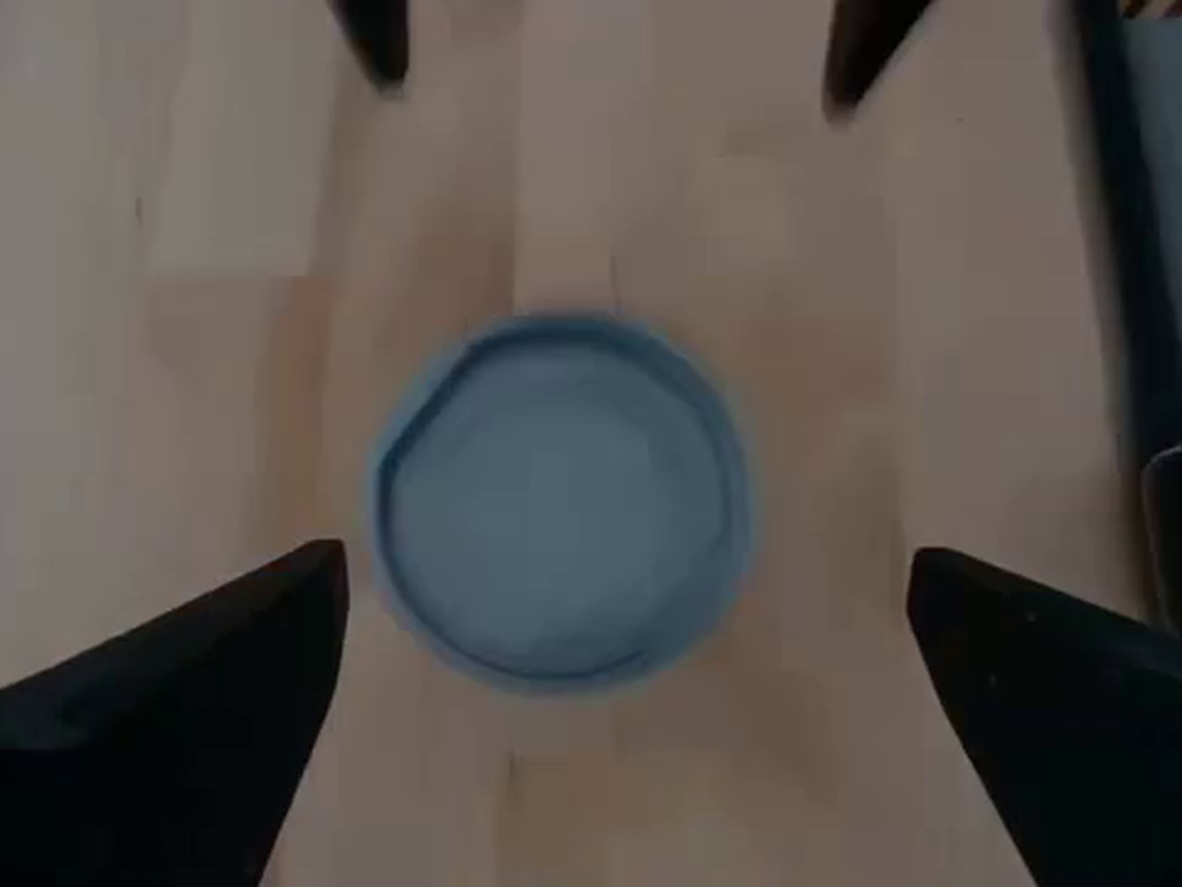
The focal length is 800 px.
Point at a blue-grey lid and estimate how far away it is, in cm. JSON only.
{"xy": [560, 484], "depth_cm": 14.1}
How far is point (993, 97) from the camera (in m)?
0.215
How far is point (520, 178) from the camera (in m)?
0.208
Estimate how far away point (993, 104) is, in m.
0.214
